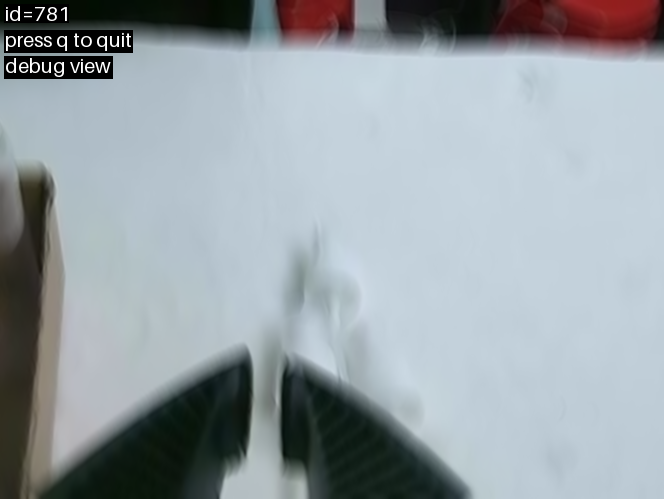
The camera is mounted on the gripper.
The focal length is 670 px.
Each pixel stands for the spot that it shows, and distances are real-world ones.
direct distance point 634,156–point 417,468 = 376 mm
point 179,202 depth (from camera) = 329 mm
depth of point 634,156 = 426 mm
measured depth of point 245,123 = 391 mm
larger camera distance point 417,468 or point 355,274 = Point 355,274
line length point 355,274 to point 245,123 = 144 mm
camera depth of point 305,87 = 431 mm
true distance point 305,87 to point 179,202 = 142 mm
